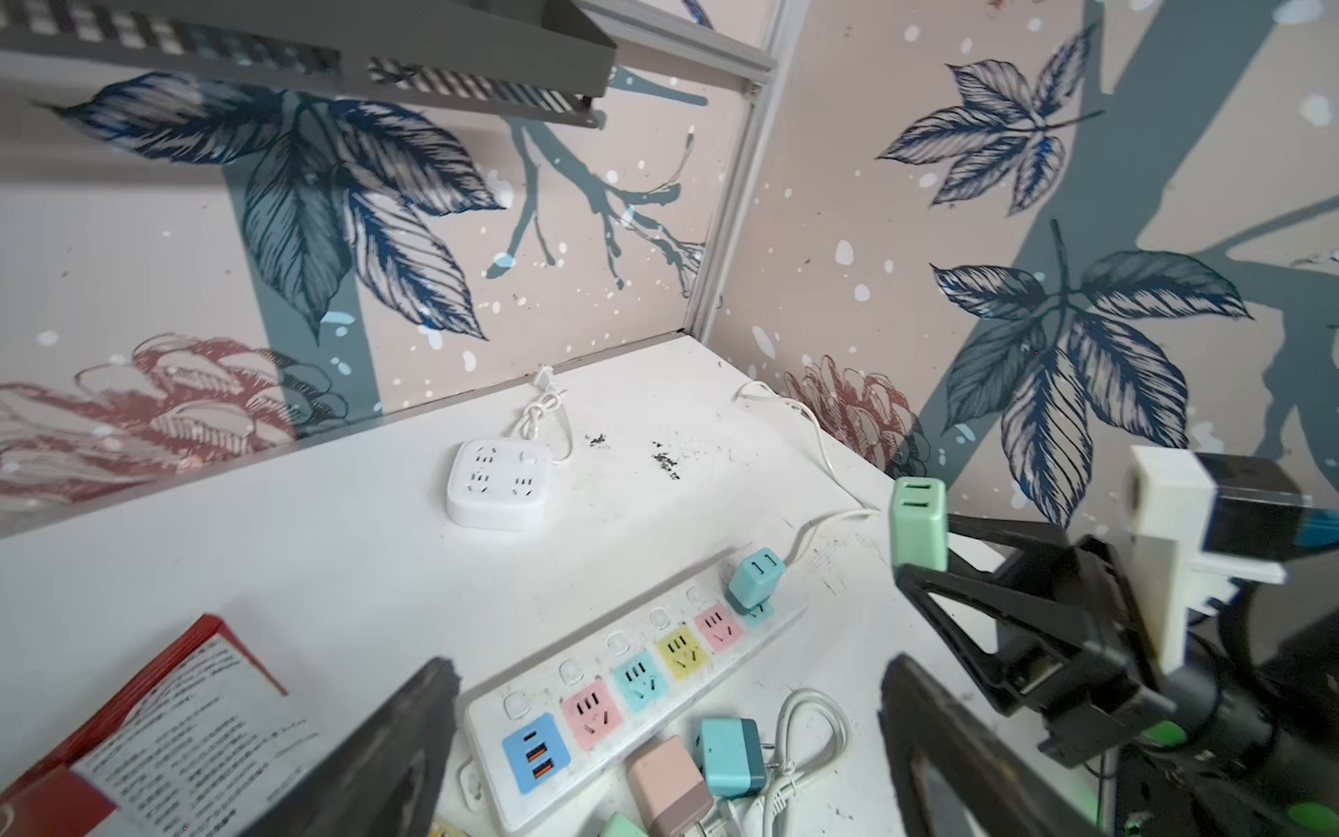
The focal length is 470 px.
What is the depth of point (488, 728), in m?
0.310
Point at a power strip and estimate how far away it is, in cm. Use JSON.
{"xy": [583, 707], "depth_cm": 33.4}
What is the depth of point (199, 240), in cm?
39.1
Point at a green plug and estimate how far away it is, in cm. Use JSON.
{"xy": [918, 515], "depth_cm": 25.2}
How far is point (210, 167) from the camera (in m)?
0.375
